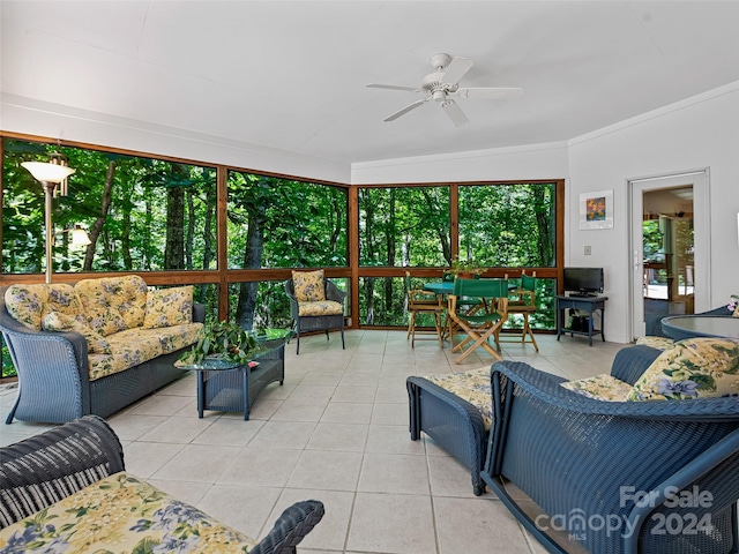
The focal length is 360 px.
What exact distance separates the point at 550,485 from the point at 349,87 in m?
3.31

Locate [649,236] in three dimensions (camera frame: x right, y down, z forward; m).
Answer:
(3.45, -0.51, 4.41)

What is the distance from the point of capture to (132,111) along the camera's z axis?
3.76 meters

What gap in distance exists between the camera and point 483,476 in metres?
1.58

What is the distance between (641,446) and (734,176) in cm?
419

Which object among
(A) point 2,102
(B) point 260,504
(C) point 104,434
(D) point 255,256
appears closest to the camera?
(C) point 104,434

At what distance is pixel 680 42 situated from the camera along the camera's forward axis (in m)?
2.73

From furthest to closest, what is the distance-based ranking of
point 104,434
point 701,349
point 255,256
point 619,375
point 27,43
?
point 255,256, point 27,43, point 619,375, point 104,434, point 701,349

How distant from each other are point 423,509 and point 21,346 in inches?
106

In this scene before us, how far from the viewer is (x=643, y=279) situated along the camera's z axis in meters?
4.48

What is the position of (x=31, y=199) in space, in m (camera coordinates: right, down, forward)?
(-3.37, -0.78, 3.57)

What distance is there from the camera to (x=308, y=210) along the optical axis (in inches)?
216

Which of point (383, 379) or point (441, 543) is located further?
point (383, 379)

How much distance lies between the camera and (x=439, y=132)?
176 inches

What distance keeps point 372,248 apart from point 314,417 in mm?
3621

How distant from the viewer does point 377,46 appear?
2.67 m

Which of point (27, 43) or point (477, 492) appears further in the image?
point (27, 43)

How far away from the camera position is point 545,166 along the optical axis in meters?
5.14

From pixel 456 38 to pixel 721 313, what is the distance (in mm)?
2830

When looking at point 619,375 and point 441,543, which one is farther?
point 619,375

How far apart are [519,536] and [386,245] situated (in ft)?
15.2

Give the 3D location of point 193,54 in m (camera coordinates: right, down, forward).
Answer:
(-1.36, -1.72, 2.77)

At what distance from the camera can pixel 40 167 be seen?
280 cm
